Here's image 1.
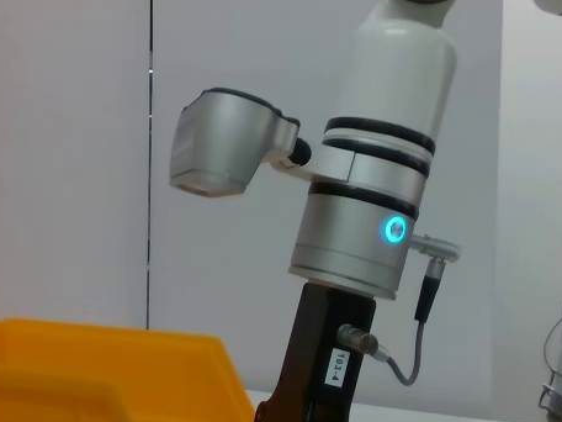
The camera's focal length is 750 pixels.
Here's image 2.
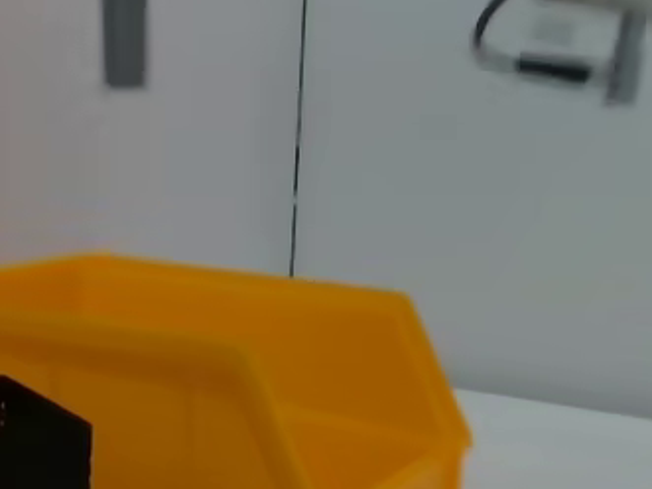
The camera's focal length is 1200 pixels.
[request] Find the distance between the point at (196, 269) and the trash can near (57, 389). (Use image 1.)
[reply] Approximately 1.6 feet
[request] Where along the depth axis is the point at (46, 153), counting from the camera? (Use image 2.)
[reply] Approximately 2.2 feet
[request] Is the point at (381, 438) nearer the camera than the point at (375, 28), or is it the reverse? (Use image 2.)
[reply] The point at (381, 438)
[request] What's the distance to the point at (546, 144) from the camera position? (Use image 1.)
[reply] Approximately 7.5 feet
